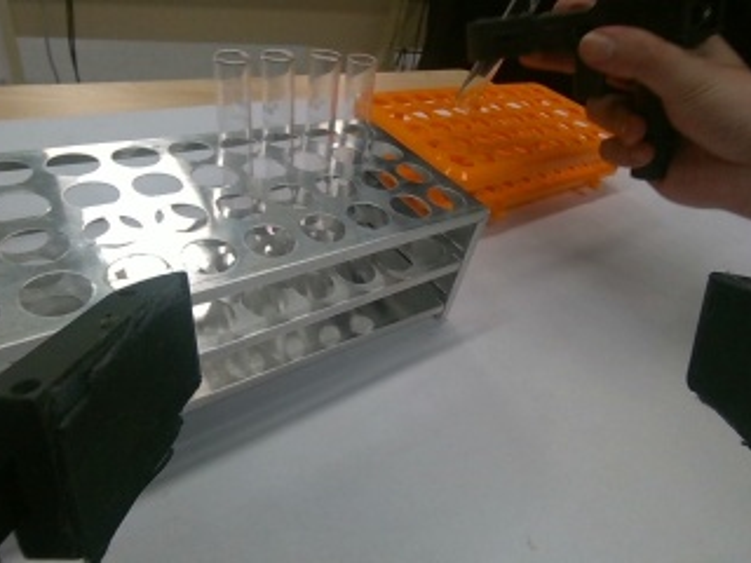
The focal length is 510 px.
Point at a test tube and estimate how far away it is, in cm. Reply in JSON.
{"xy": [233, 62], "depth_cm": 21.3}
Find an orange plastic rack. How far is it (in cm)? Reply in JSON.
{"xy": [512, 146], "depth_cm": 37.8}
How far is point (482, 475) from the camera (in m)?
0.219
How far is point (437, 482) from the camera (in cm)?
21.2
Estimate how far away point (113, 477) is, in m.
0.068
